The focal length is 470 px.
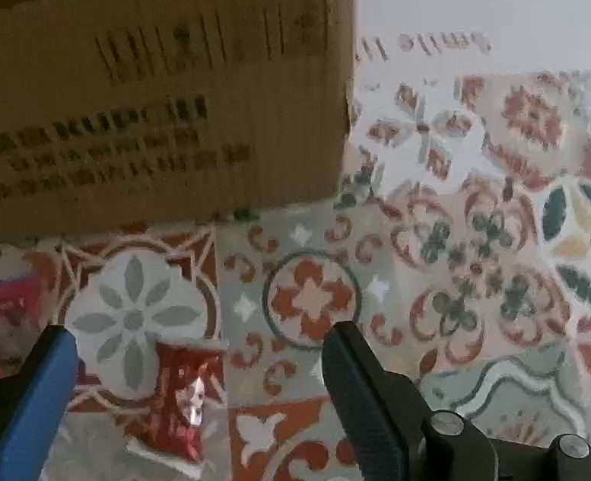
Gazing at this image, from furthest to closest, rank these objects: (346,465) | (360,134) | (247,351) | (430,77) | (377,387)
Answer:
(430,77) > (360,134) > (247,351) > (346,465) > (377,387)

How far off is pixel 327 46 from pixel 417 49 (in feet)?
0.66

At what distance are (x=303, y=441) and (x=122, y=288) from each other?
126 mm

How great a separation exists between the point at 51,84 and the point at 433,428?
0.551 feet

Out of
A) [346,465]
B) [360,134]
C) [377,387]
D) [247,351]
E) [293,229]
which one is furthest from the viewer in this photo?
[360,134]

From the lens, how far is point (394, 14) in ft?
1.16

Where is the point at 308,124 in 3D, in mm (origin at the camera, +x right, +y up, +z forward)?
(7, 51, 203)

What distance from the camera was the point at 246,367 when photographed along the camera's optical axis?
0.22 metres

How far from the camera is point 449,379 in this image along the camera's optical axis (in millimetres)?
220

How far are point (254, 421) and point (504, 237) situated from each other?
17.1cm

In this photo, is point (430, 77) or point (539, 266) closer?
point (539, 266)

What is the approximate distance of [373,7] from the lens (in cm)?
35.8

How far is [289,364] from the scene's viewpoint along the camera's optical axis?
22.4cm

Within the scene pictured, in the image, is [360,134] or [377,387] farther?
[360,134]

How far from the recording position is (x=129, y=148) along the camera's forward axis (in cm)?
19.6

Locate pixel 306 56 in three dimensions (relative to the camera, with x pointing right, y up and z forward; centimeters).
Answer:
(0.6, 6.8, 16.7)

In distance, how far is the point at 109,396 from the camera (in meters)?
0.21

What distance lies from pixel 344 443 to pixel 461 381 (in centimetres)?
6.5

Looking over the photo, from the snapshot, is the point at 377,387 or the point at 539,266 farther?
the point at 539,266

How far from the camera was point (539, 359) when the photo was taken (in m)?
0.22

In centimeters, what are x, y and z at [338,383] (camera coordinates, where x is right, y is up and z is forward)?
(1.1, -3.5, 11.1)

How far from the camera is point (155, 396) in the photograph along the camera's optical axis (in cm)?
21.6
